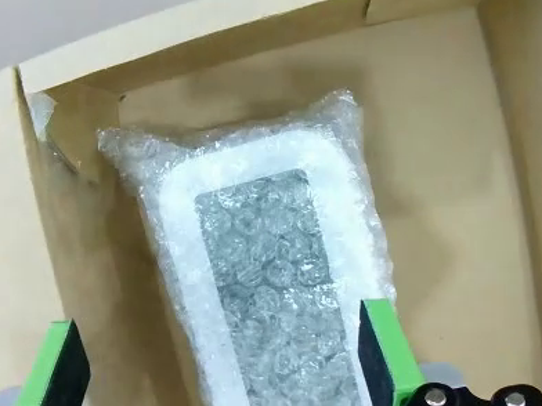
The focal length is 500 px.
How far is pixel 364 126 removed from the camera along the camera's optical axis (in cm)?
22.2

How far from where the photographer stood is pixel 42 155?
158mm

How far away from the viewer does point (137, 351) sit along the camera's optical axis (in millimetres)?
194

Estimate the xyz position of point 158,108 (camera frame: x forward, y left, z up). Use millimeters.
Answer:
(230, 53, 45)

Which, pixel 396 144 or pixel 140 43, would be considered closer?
pixel 140 43

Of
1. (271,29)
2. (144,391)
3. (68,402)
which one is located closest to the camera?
(68,402)

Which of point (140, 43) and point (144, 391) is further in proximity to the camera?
point (144, 391)

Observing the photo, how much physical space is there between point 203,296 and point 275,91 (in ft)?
0.329

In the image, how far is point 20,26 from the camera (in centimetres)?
23.6

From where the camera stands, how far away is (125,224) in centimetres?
20.7

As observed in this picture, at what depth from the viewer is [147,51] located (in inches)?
5.63

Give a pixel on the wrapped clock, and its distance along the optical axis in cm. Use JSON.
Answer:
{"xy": [267, 292], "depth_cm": 17.4}

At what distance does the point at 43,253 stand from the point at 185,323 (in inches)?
2.26

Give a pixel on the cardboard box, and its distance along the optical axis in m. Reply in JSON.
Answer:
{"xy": [541, 188], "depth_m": 0.198}

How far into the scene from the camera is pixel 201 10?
13.9 centimetres

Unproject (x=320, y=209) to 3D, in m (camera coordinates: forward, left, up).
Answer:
(0.172, -0.017, -0.002)

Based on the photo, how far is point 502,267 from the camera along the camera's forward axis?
22.0 centimetres

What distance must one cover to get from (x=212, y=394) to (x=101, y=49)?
12.9 centimetres

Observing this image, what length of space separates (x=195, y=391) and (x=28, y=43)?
0.657ft
